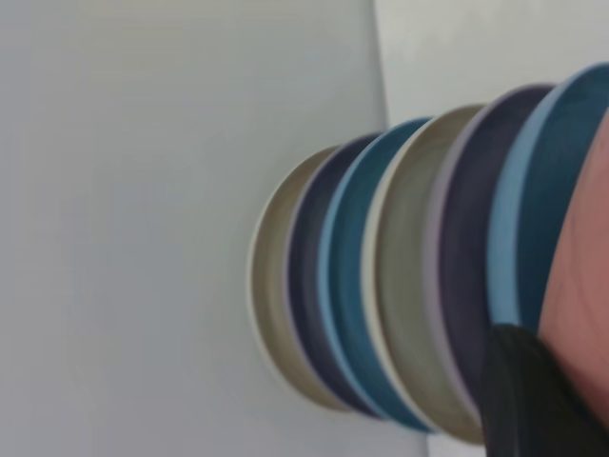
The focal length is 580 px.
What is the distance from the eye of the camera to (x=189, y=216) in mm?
377

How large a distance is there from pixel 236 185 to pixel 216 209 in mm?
24

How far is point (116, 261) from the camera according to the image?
34.2 centimetres

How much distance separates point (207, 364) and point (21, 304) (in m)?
0.121

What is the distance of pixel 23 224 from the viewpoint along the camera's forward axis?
309 mm

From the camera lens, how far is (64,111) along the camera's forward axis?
0.326 m

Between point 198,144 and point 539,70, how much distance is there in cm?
24.4

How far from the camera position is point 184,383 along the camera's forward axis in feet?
1.201

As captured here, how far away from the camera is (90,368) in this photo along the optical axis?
1.078 ft

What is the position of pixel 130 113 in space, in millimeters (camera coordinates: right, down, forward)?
(-108, -73, 352)

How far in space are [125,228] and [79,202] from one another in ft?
0.098

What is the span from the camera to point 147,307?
354 mm

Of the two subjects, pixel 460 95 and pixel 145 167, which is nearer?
pixel 145 167

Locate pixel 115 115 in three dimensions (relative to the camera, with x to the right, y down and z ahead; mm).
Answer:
(-115, -71, 346)

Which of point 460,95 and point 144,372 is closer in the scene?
point 144,372

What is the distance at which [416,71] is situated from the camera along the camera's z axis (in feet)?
1.619
